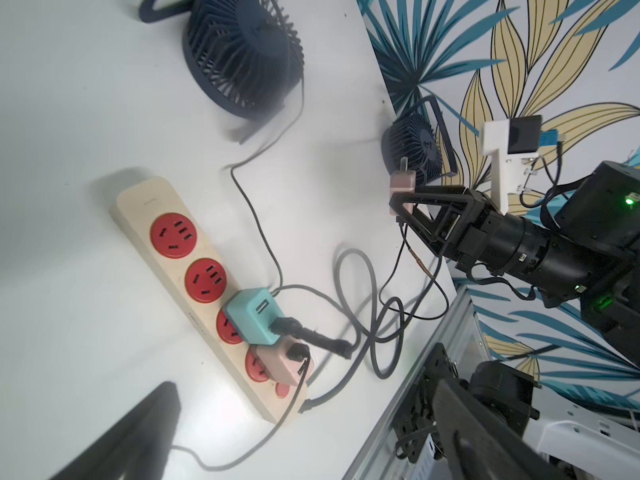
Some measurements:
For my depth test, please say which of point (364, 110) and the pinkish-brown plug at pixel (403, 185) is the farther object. point (364, 110)
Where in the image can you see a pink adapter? (284, 362)
